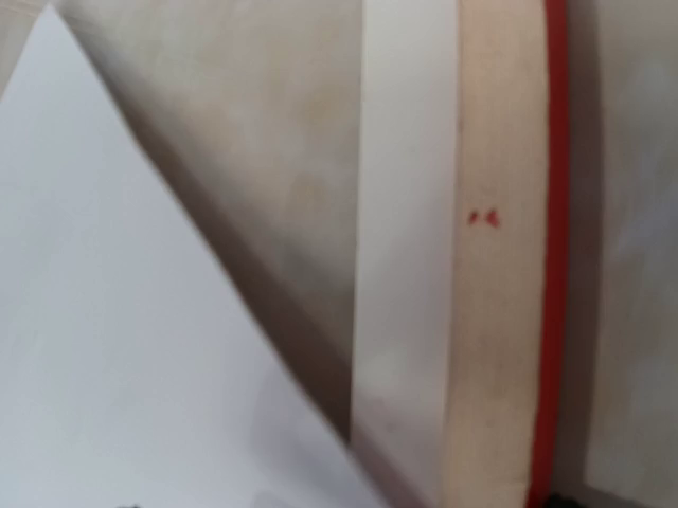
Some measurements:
Which is the far one, pixel x=598, y=231 or pixel x=242, y=124?
Options: pixel x=242, y=124 | pixel x=598, y=231
pixel x=242, y=124
how far away is pixel x=645, y=275 from the camera in this shot
Options: 18.6 centimeters | 38.0 centimeters | 77.6 centimeters | 9.1 centimeters
9.1 centimeters
What distance separates pixel x=648, y=140 from the camera?
Options: 9.1 centimeters | 4.6 centimeters | 17.8 centimeters
9.1 centimeters
In this picture, how far from the camera is pixel x=493, y=230?
Options: 4.9 centimeters | 8.6 centimeters
8.6 centimeters
